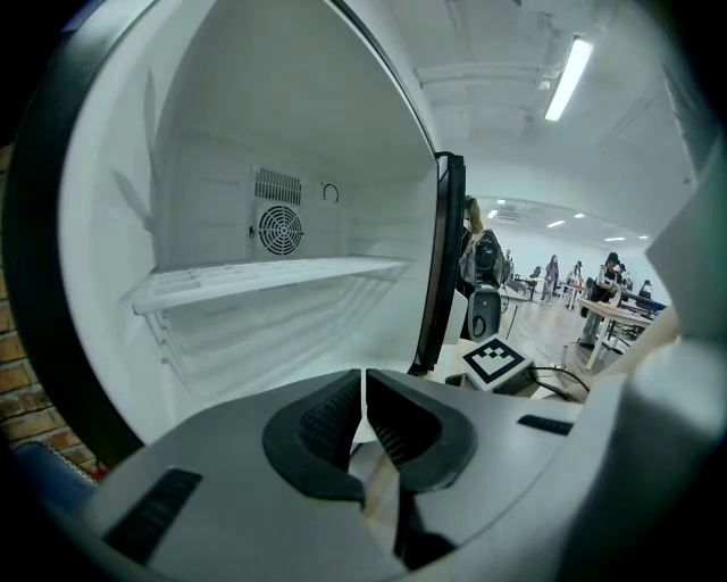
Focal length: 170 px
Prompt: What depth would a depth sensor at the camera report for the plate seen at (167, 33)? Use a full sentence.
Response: I can't find the plate in this picture.

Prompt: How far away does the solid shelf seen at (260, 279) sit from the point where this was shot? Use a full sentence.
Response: The solid shelf seen at (260, 279) is at a depth of 99mm.

